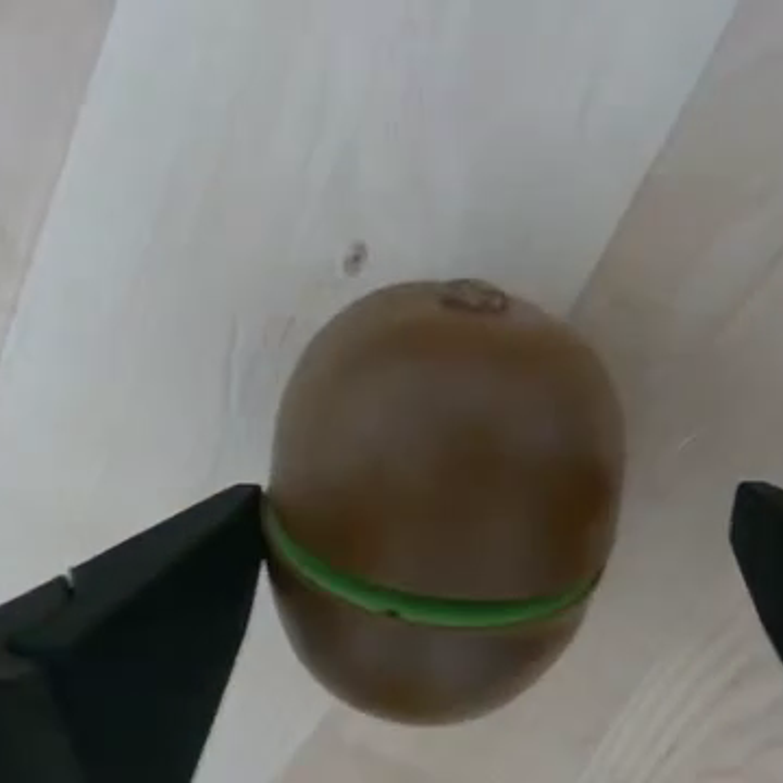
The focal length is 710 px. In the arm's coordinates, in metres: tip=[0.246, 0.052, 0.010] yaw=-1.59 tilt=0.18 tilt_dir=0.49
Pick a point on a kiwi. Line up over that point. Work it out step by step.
Kiwi: at (446, 494)
Where the gripper would land: (505, 521)
Gap right in the picture: about -0.008 m
Gap up in the picture: about 0.012 m
Picture right, in the arm's axes = (cos(yaw), sin(yaw)) = (cos(-1.59), sin(-1.59)) = (-0.019, -1.000)
Picture up, in the arm's axes = (-sin(yaw), cos(yaw)) = (1.000, -0.019)
Move = gap right * picture right + gap up * picture up = -0.008 * (-0.019, -1.000) + 0.012 * (1.000, -0.019) = (0.012, 0.008) m
New position = tip + move = (0.246, 0.052) + (0.012, 0.008) = (0.258, 0.060) m
Length of the move = sqrt(0.012^2 + 0.008^2) = 0.014 m
Already lined up (within 0.02 m)? 0.014 < 0.02, so yes
